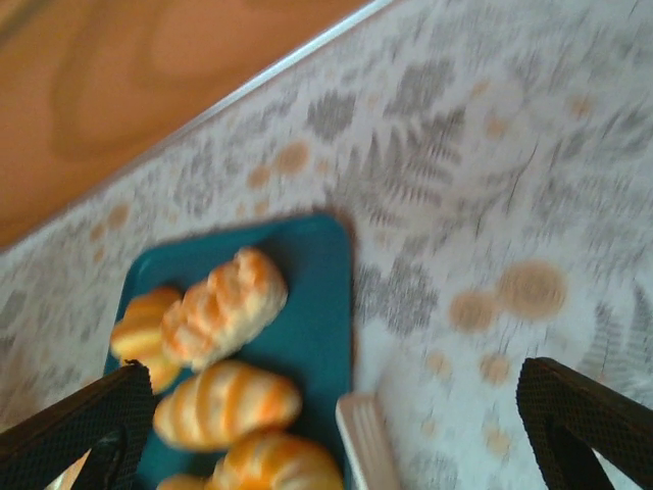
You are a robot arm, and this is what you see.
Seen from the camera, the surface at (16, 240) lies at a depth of 619 mm.
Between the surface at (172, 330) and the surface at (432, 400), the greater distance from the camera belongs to the surface at (172, 330).
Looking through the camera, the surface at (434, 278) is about 290 mm away.
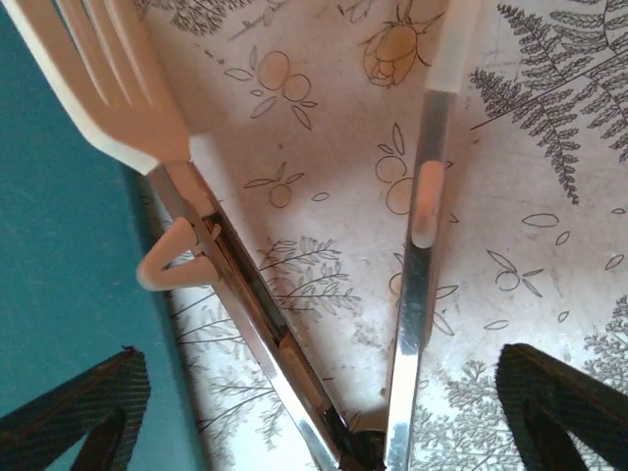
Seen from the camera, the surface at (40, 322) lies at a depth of 166 mm.
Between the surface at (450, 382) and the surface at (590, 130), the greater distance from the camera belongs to the surface at (450, 382).
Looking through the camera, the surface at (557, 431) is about 81 mm away.
